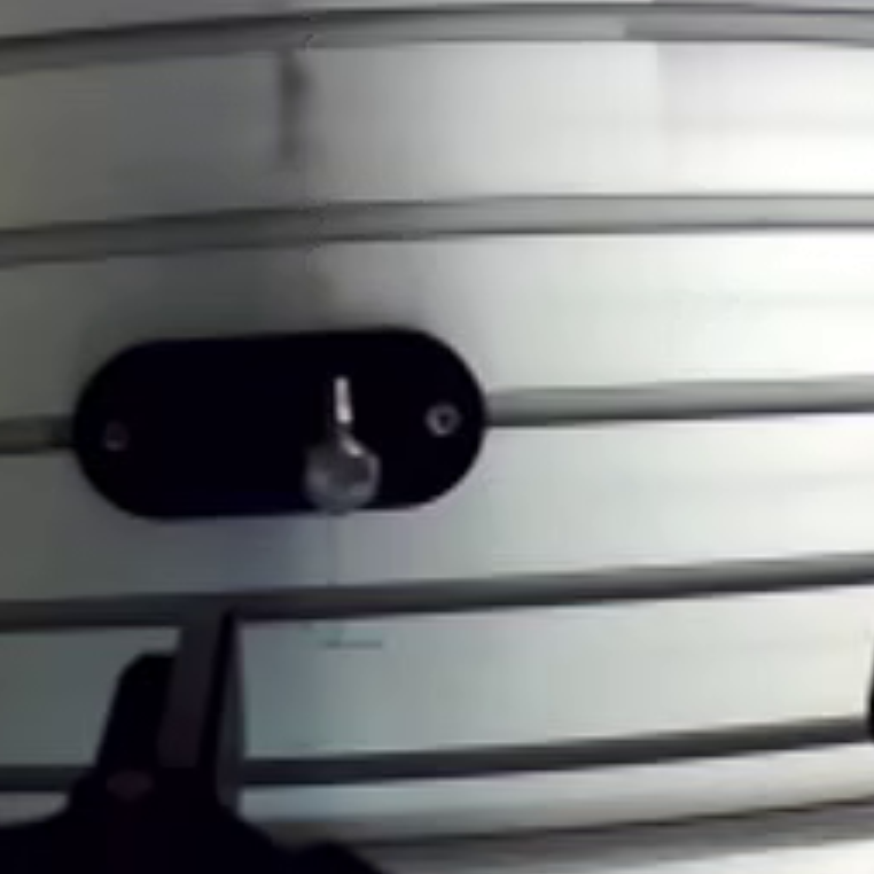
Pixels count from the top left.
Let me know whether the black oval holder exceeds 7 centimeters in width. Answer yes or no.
No
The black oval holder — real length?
11 centimeters
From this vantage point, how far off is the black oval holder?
33 centimeters
